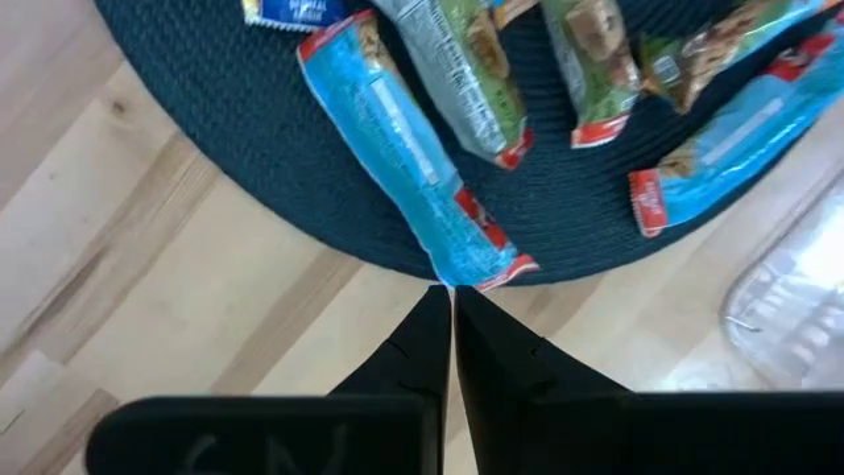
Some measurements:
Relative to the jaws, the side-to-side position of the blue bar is 2.0cm to the left.
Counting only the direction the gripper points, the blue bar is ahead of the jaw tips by 7.3cm.
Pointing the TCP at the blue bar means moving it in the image up.
